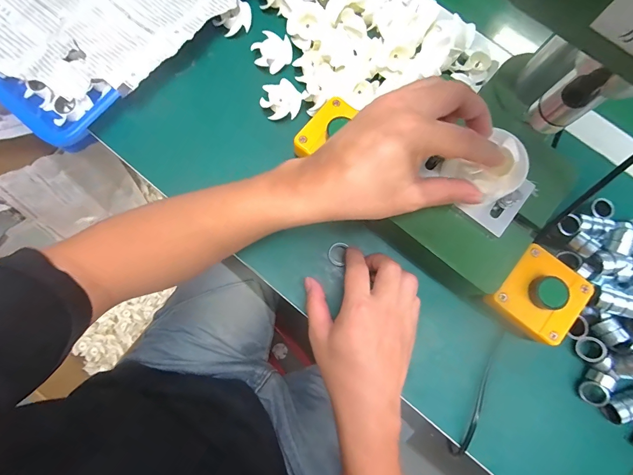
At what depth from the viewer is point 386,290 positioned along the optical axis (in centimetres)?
29.4

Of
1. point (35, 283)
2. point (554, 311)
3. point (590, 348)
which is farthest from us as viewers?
point (590, 348)

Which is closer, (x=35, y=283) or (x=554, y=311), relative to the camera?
(x=35, y=283)

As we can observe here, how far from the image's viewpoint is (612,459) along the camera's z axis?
0.326 metres

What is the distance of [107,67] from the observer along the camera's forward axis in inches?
14.11

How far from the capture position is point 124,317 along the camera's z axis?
87.7cm

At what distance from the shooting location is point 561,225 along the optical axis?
1.111 ft

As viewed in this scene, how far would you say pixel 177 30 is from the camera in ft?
1.195

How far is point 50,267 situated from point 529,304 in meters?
0.390

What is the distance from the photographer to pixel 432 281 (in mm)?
352

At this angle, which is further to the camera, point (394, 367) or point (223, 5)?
point (223, 5)

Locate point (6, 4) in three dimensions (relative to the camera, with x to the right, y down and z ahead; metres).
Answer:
(-0.339, -0.254, 0.370)

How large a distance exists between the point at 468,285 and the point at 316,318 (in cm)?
15.8

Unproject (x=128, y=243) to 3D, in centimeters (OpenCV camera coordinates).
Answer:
(-15.7, 0.5, 28.2)

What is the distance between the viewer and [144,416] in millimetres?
385

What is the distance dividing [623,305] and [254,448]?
40.8cm

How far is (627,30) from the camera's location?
96 mm

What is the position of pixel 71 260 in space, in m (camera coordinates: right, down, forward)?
(-0.201, 0.019, 0.278)

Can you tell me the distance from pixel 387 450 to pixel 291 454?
21.5 cm

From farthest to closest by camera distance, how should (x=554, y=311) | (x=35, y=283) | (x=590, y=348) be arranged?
(x=590, y=348)
(x=554, y=311)
(x=35, y=283)

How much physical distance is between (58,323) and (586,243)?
17.66 inches

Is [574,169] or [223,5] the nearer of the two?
[574,169]

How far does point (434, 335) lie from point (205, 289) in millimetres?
331
